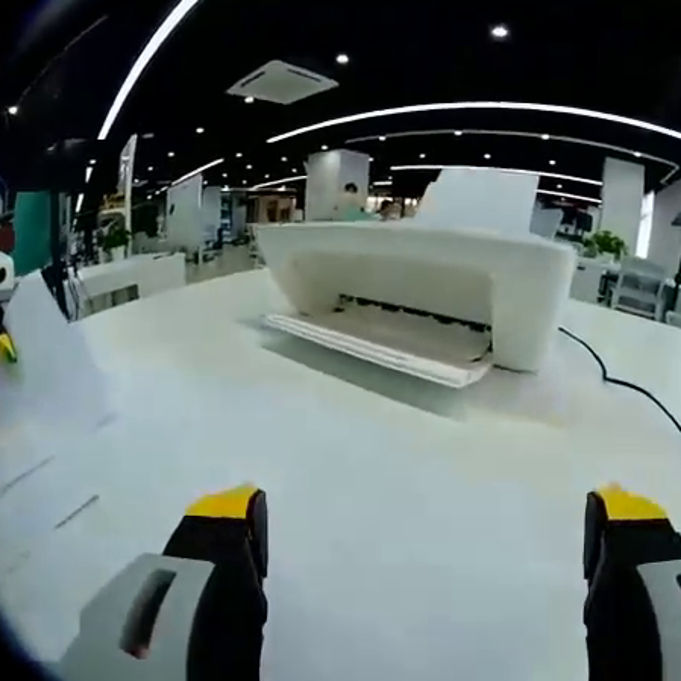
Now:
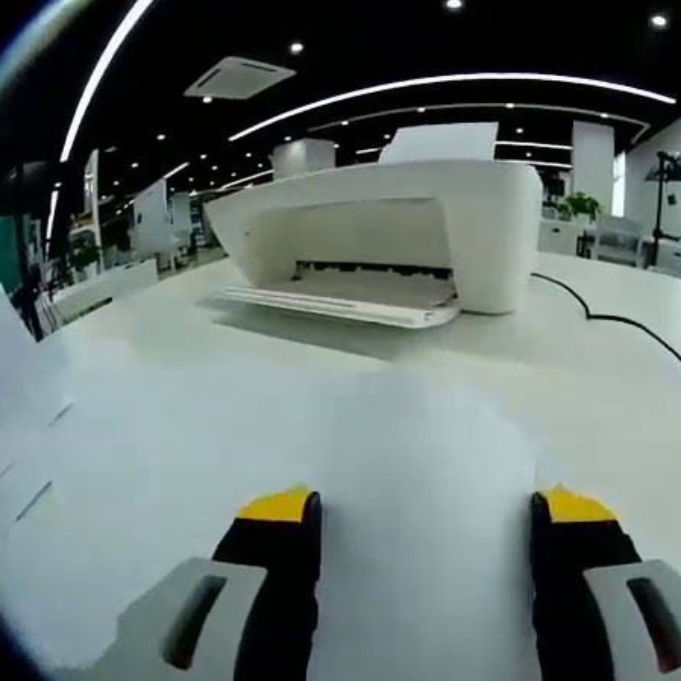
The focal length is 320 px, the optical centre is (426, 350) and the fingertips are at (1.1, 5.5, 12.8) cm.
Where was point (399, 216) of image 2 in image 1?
[446, 274]
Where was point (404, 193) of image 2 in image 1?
[452, 258]
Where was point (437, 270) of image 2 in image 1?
[474, 324]
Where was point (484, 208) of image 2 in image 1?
[526, 283]
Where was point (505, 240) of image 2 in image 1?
[541, 312]
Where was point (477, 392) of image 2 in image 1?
[505, 449]
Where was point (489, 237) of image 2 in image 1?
[528, 309]
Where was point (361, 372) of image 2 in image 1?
[407, 421]
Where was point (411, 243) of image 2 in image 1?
[453, 298]
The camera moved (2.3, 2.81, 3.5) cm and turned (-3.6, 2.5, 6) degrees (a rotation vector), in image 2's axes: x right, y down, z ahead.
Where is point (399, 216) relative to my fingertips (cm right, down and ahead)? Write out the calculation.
Match in image 1: (446, 274)
Lens distortion: too large to triangulate
Depth ≈ 29.1 cm
Right of the camera ≈ -2.6 cm
Down from the camera ≈ -13.1 cm
Offset = (right, down, depth) - fingertips = (-2.6, -13.1, 29.1) - (1.1, 5.5, 12.8) = (-3.7, -18.6, 16.3) cm
Would the fingertips close on that exact spot? no
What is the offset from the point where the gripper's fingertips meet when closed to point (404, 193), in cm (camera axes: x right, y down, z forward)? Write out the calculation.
Match in image 1: (452, 258)
Lens distortion: too large to triangulate
Depth ≈ 23.7 cm
Right of the camera ≈ -1.8 cm
Down from the camera ≈ -12.8 cm
Offset = (right, down, depth) - fingertips = (-1.8, -12.8, 23.7) - (1.1, 5.5, 12.8) = (-2.9, -18.3, 10.9) cm
Would the fingertips close on that exact spot? no
